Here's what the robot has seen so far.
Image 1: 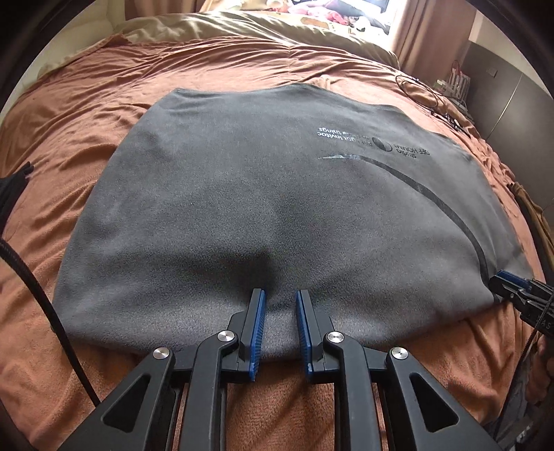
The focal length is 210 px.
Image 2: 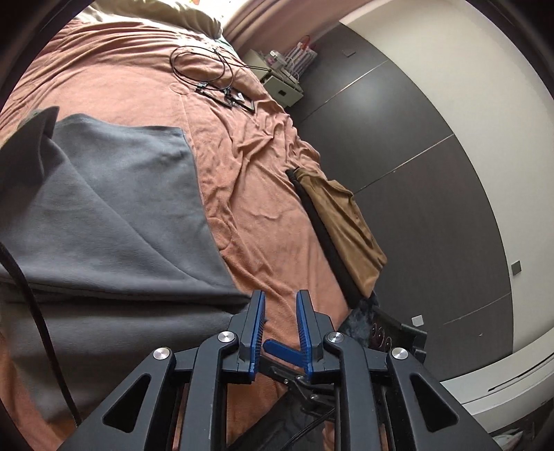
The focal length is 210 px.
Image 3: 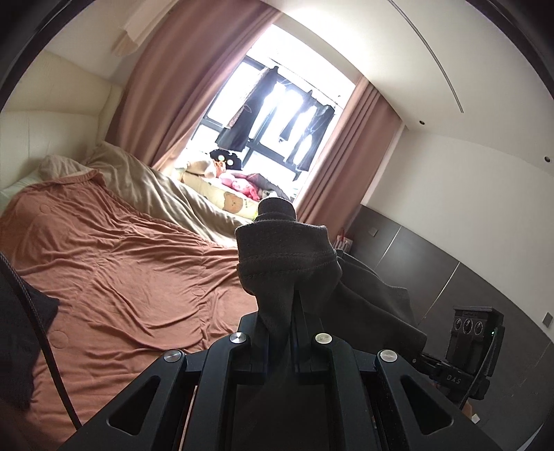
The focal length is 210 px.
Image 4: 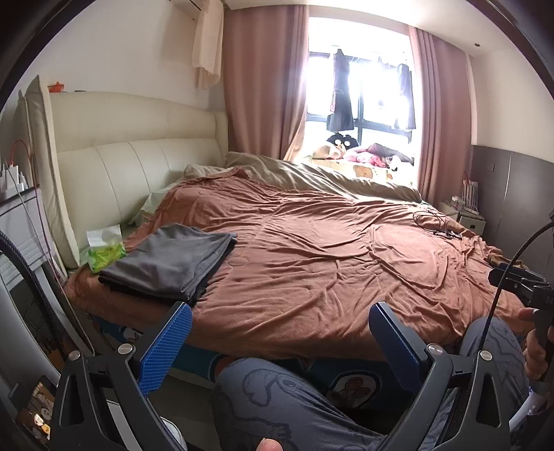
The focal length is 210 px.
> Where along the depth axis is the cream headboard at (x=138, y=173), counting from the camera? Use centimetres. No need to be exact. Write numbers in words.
seventy-eight centimetres
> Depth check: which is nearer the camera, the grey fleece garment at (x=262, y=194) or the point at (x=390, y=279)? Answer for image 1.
the point at (x=390, y=279)
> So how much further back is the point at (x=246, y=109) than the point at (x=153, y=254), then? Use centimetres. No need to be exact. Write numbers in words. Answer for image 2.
thirty-three centimetres
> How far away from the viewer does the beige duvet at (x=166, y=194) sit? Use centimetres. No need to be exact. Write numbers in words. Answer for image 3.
one hundred eight centimetres
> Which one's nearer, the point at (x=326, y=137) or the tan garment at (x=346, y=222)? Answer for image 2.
the tan garment at (x=346, y=222)
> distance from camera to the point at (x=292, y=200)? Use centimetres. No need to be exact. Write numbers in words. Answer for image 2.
forty-six centimetres
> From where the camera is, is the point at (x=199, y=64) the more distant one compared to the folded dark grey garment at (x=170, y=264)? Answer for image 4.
yes
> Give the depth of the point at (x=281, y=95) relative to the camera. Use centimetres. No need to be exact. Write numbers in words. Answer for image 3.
one hundred eighty-six centimetres
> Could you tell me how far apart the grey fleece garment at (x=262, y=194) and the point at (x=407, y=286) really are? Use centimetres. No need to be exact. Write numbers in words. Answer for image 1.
eleven centimetres
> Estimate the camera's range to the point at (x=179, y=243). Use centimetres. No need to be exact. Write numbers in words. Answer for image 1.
eleven centimetres
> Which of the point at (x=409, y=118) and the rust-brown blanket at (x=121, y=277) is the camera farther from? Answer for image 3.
the point at (x=409, y=118)
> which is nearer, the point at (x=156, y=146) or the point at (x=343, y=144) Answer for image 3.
the point at (x=156, y=146)
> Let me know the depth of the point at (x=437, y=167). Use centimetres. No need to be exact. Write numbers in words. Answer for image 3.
one hundred fifty-six centimetres
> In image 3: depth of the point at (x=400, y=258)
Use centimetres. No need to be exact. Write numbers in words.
one hundred seventy-two centimetres
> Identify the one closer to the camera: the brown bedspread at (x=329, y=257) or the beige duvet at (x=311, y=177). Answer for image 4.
the brown bedspread
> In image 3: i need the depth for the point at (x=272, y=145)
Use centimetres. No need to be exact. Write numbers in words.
two hundred twenty-one centimetres
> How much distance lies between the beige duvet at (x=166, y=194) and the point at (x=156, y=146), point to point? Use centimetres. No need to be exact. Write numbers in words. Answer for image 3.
fifty-three centimetres
